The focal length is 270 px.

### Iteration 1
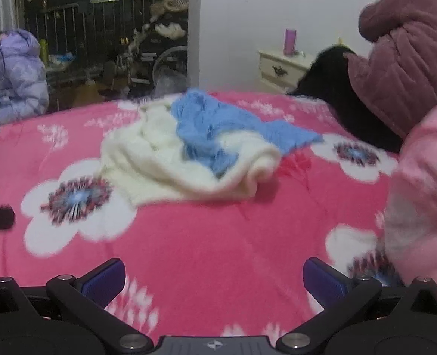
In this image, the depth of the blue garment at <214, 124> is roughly 0.537 meters.
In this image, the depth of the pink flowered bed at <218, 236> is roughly 0.365 meters.

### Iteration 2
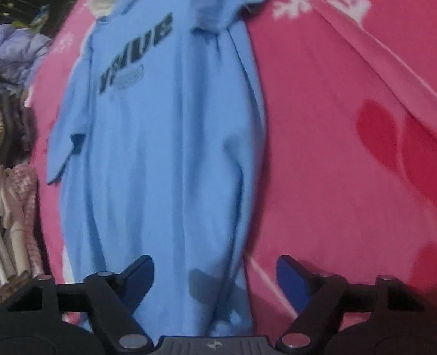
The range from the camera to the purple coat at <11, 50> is 0.910 meters.
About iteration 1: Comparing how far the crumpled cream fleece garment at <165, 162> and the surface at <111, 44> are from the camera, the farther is the surface at <111, 44>.

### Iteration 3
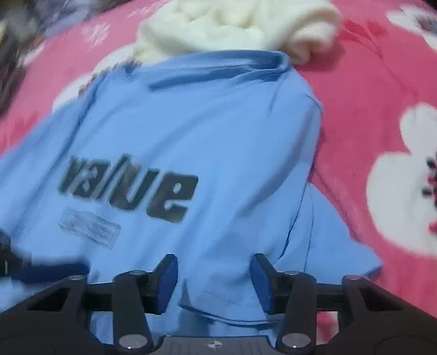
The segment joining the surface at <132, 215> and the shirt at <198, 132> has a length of 0.101 meters.

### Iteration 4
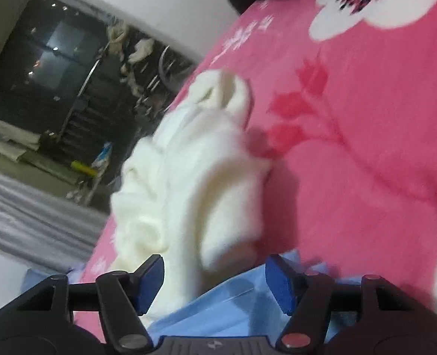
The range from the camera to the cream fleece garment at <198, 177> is 0.182 meters.
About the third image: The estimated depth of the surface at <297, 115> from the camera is 0.226 meters.
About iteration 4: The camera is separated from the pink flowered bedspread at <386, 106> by 0.157 meters.
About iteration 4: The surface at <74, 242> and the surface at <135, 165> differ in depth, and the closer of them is the surface at <135, 165>.
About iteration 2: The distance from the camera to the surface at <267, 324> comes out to 0.162 meters.
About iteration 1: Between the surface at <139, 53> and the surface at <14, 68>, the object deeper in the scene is the surface at <139, 53>.
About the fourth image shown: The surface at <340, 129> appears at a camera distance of 0.186 meters.
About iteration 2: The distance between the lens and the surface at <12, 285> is 0.380 meters.
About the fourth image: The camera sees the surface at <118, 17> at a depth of 1.408 meters.
